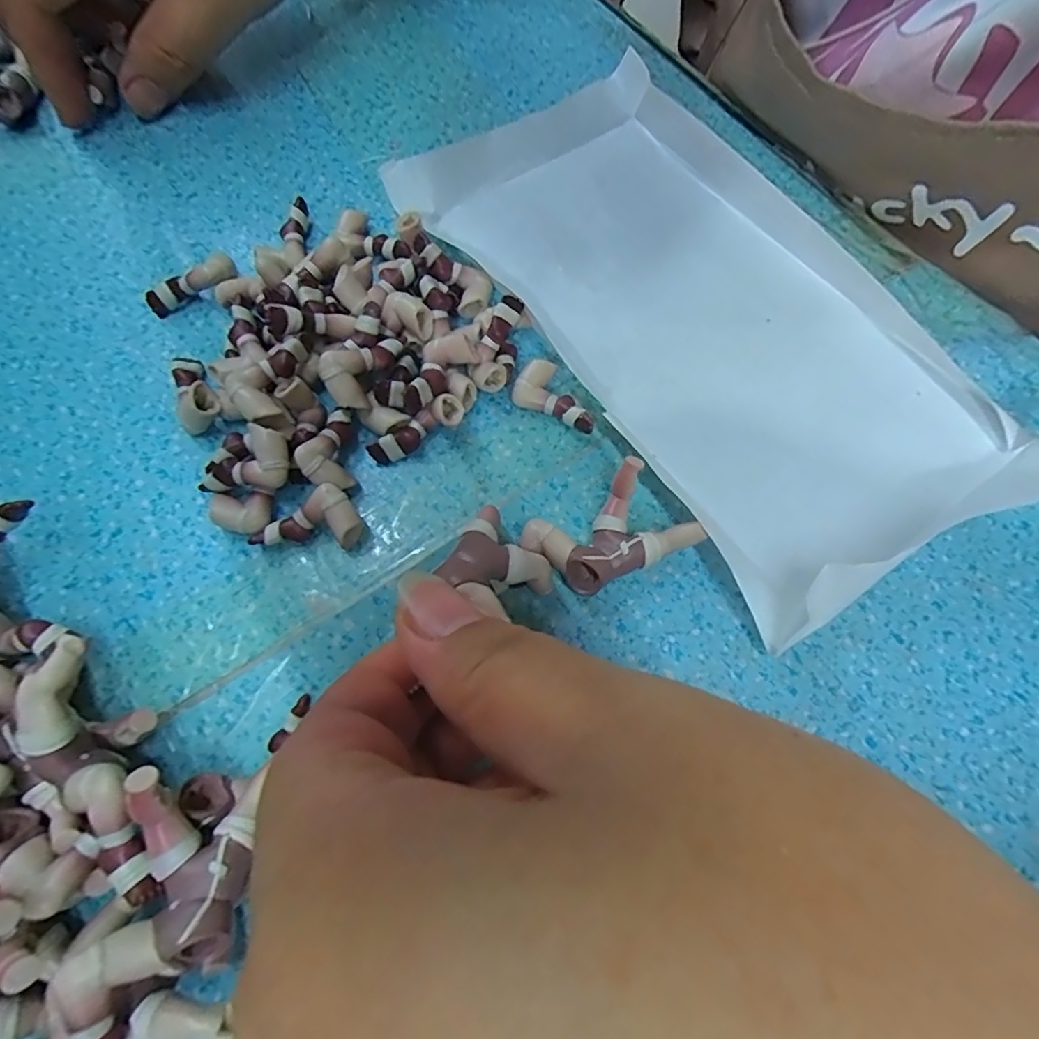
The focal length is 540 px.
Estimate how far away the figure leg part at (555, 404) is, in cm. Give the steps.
Edge pixels: (511, 390), (594, 424)
True size ≈ 2.7 cm
Size in pixels = √((594 − 511)² + (424 − 390)²) = 90 px
Depth = focal length × true size ÷ size in pixels = 540 × 2.7 ÷ 90 = 16.2 cm
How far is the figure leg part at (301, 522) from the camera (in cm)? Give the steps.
Edge pixels: (249, 538), (359, 543)
True size ≈ 3.0 cm
Size in pixels = √((359 − 249)² + (543 − 538)²) = 110 px
Depth = focal length × true size ÷ size in pixels = 540 × 3.0 ÷ 110 = 14.7 cm
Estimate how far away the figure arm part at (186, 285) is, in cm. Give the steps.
Edge pixels: (149, 308), (232, 260)
True size ≈ 3.1 cm
Size in pixels = √((232 − 149)² + (308 − 260)²) = 96 px
Depth = focal length × true size ÷ size in pixels = 540 × 3.1 ÷ 96 = 17.4 cm
